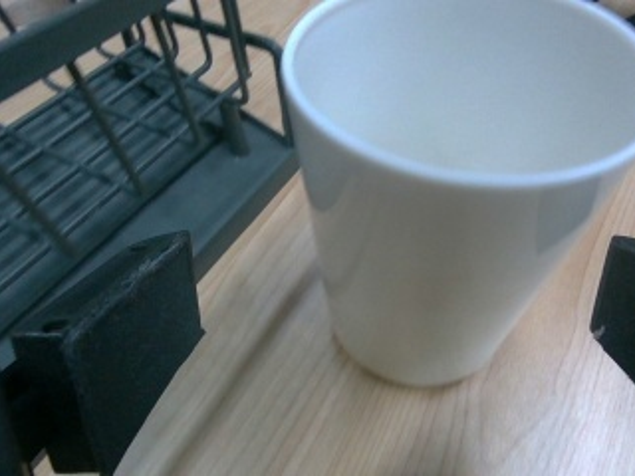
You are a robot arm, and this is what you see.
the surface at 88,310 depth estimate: 6.4 cm.
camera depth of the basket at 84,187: 16.8 cm.
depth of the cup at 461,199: 6.6 cm.
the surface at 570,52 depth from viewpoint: 9.7 cm.
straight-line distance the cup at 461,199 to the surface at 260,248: 12.7 cm.
